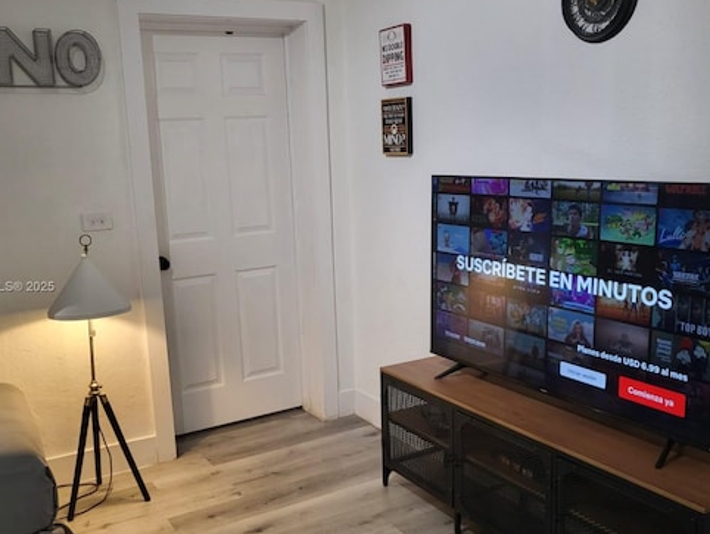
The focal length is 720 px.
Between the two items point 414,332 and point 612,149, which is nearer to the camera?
point 612,149

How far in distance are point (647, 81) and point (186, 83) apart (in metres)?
2.23

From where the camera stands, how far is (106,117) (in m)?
3.26

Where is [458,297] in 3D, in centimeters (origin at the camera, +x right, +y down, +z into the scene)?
(41, 12, 286)

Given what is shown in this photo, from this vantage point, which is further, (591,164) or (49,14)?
(49,14)

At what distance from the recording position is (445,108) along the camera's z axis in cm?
318

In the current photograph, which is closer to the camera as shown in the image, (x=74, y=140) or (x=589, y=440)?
(x=589, y=440)

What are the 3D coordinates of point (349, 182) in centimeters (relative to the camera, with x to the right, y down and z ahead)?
(-3, -46, 394)

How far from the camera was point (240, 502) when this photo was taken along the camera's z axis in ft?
10.2

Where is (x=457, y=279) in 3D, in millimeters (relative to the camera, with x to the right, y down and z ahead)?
(401, 50, 2854)

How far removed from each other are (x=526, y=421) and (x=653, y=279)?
0.67m

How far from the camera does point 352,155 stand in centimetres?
388

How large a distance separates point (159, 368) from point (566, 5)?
2380 mm

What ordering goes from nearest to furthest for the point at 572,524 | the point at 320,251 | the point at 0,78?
1. the point at 572,524
2. the point at 0,78
3. the point at 320,251

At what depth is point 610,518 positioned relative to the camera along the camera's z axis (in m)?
2.18

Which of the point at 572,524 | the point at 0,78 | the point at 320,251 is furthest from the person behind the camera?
the point at 320,251

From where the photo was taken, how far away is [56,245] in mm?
3212

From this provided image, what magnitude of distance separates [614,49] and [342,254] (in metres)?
1.93

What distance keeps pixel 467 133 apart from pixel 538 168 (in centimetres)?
43

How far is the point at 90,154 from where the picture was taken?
3.24 meters

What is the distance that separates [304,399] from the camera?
4192mm

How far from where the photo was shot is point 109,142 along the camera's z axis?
3.27 metres

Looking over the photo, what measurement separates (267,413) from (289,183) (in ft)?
4.30
